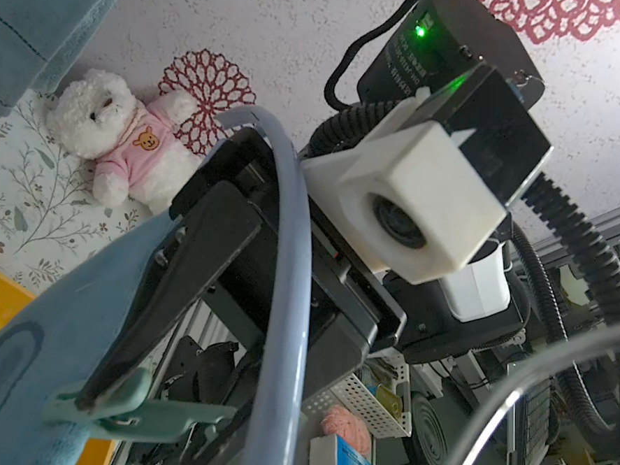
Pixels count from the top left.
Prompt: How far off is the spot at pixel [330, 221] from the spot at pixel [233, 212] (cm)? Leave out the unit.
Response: 3.5

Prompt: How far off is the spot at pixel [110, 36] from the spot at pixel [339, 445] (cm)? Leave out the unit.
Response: 75.0

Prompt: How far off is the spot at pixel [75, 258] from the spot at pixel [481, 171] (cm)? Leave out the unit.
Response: 61.1

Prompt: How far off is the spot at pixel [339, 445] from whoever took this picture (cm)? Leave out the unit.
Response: 85.6

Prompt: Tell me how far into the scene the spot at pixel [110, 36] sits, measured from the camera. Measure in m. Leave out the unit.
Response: 0.706

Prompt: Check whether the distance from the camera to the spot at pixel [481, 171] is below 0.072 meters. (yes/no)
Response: No.

